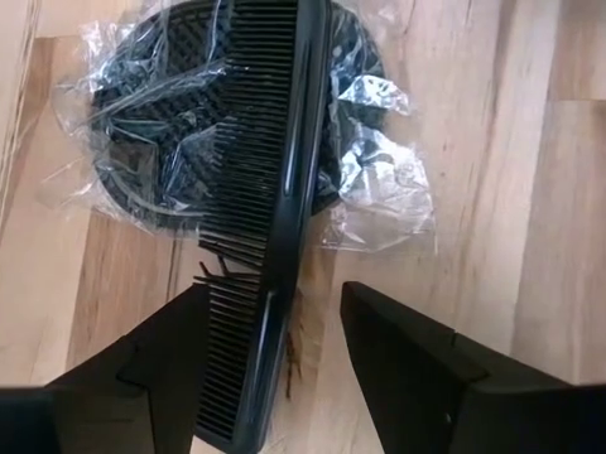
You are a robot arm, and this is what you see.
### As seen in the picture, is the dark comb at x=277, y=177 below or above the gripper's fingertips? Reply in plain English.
In the picture, the dark comb at x=277, y=177 is above the gripper's fingertips.

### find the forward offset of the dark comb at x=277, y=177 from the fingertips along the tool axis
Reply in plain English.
1.0 cm in the pointing direction.

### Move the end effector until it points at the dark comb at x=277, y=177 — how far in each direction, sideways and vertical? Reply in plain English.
0.2 cm to the left and 3.0 cm up should do it.

